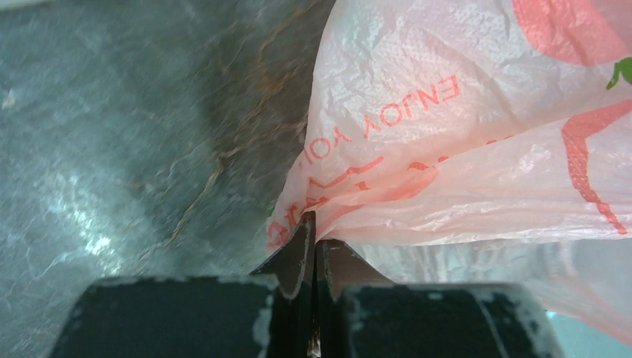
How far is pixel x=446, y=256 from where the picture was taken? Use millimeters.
approx. 211 mm
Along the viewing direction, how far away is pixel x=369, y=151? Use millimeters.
approx. 177 mm
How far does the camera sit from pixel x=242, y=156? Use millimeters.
approx. 167 mm
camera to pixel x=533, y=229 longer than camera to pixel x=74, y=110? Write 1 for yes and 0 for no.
1
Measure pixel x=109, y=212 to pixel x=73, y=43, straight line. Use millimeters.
approx. 71 mm
